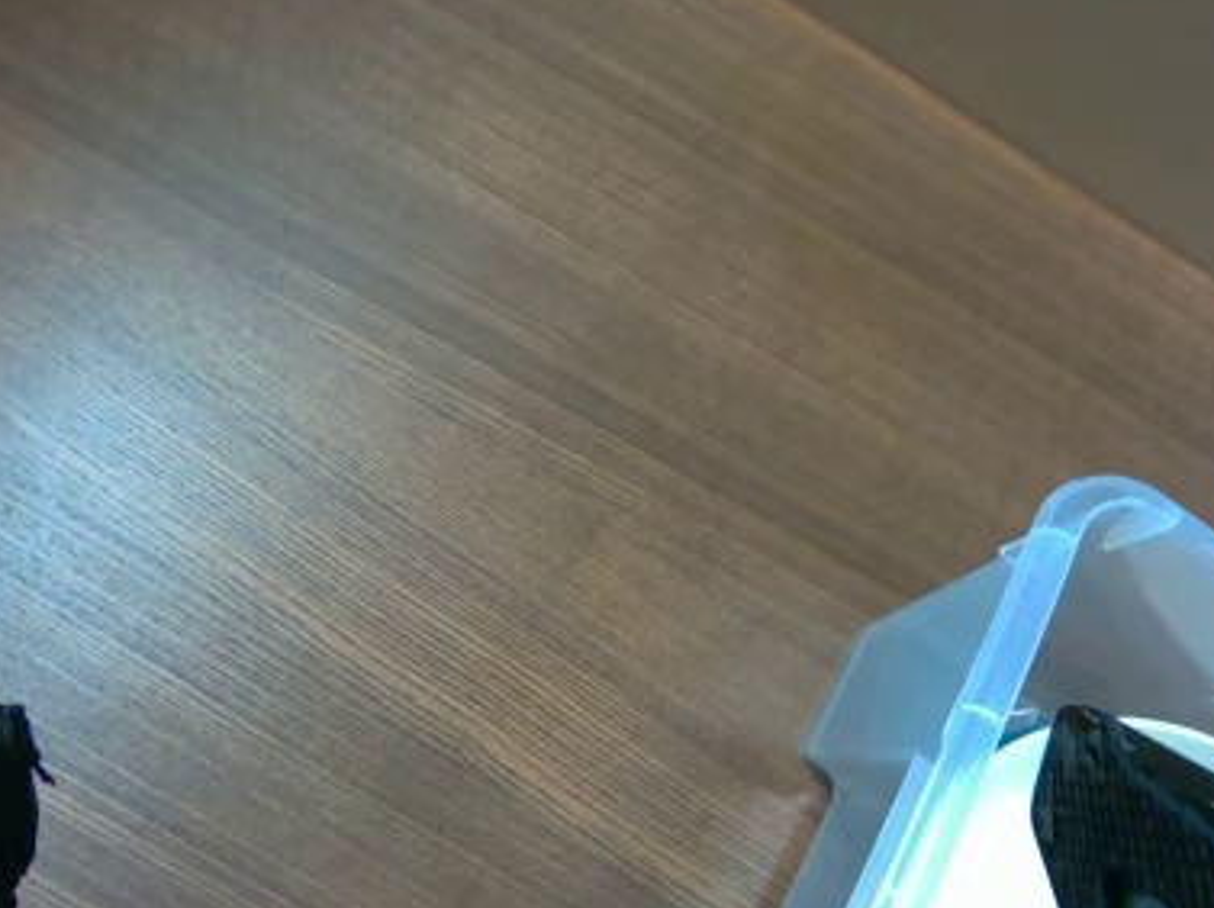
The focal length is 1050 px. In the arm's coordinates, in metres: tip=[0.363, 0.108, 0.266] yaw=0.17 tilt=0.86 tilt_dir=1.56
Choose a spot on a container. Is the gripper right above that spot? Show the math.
Container: pixel (1125, 616)
Going straight down, the gripper lands at: (371, 792)
Error right in the image ~ 0.227 m
Error up in the image ~ 0.053 m
Image right, in the arm's axes = (cos(yaw), sin(yaw)) = (cos(0.17), sin(0.17)) = (0.986, 0.169)
Image up, in the arm's axes = (-sin(yaw), cos(yaw)) = (-0.169, 0.986)
Move = error right * image right + error up * image up = 0.227 * (0.986, 0.169) + 0.053 * (-0.169, 0.986) = (0.215, 0.091) m
Goal = tip + move = (0.363, 0.108) + (0.215, 0.091) = (0.578, 0.199) m
Distance to move = sqrt(0.215**2 + 0.091**2) = 0.233 m
Lined up (within 0.02 m)? 0.233 >= 0.02, so no
